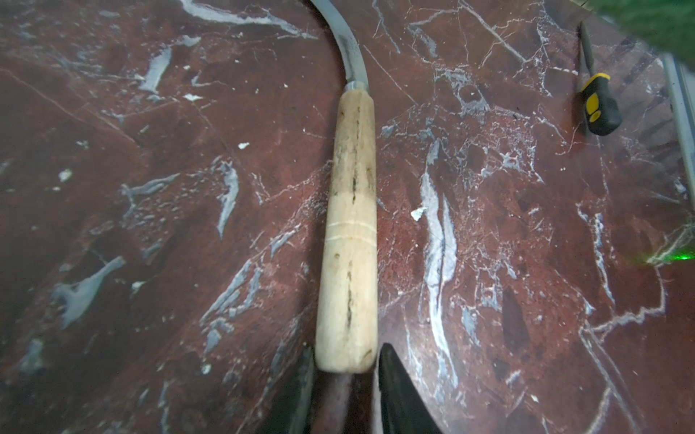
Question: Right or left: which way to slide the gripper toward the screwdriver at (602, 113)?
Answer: right

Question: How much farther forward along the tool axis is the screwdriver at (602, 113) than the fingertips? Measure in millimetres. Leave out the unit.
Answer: 134

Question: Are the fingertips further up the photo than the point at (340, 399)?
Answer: yes

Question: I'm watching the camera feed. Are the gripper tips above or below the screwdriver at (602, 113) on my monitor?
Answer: below

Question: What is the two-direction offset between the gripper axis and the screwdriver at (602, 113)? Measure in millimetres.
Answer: right 193, then up 70

